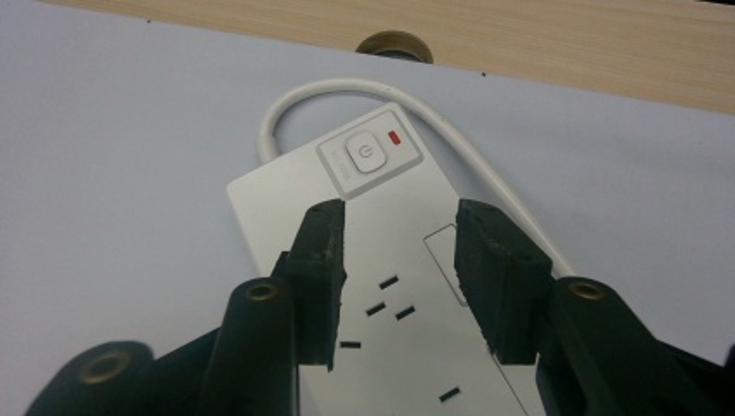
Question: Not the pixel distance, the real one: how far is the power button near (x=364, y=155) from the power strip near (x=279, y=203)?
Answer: about 0.041 m

